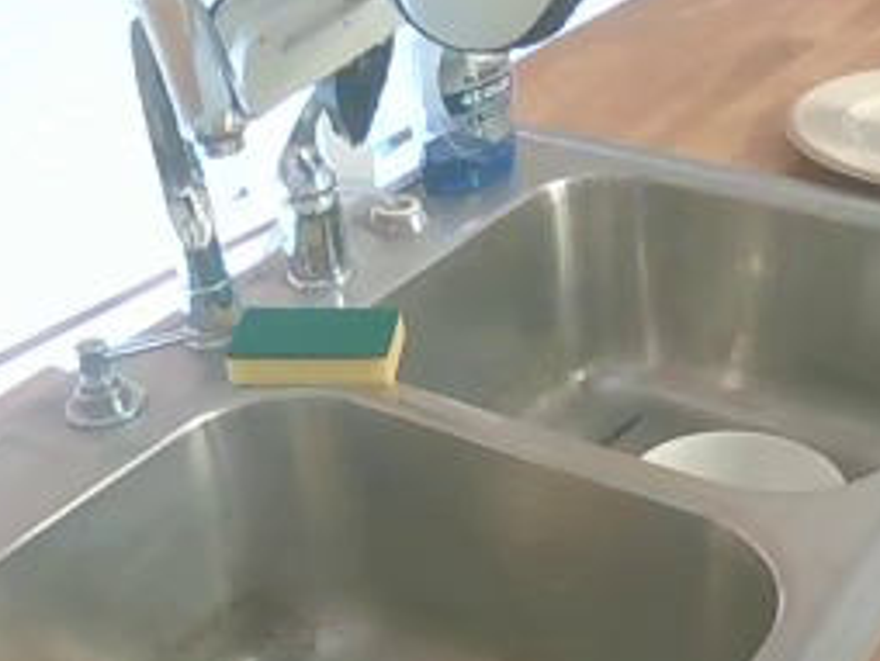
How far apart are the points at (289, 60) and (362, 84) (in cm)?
9.2
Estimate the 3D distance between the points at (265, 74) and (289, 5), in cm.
4.4
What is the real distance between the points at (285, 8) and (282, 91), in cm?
6.1
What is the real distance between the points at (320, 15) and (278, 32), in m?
0.033
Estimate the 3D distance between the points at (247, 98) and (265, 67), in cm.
2.1
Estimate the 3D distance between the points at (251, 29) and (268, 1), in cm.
1.8
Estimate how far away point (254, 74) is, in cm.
74.3
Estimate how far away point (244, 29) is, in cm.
71.9
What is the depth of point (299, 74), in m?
0.775
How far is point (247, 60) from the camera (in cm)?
73.1
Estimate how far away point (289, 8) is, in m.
0.727
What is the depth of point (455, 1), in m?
0.604
